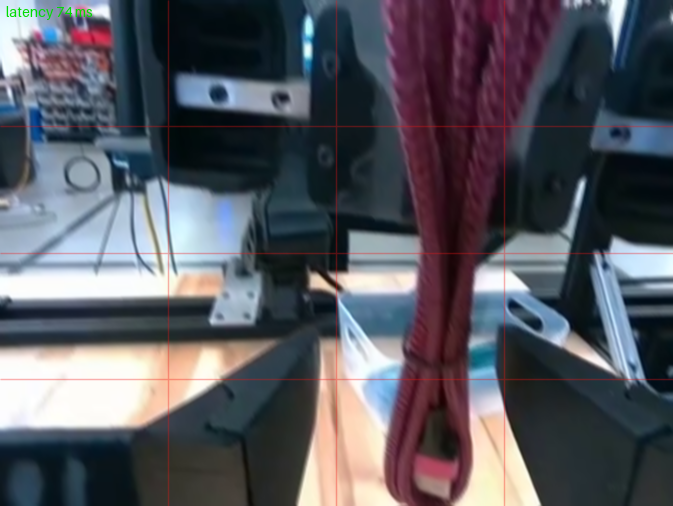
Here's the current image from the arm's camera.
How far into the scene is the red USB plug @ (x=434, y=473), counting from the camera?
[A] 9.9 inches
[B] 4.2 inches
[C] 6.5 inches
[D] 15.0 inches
[B]
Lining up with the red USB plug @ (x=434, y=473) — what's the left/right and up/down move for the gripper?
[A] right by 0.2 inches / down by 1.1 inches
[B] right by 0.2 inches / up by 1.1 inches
[A]
